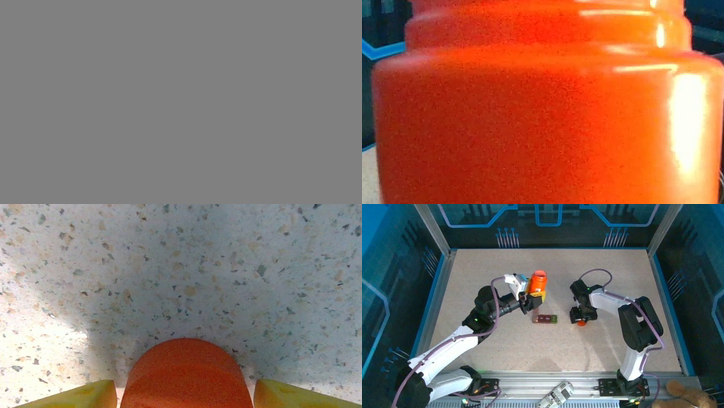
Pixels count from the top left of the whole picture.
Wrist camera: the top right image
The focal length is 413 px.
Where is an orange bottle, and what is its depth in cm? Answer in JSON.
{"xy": [541, 159], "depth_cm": 4.6}
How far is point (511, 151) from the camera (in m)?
0.05
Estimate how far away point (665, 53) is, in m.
0.05
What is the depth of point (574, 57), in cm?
4.6
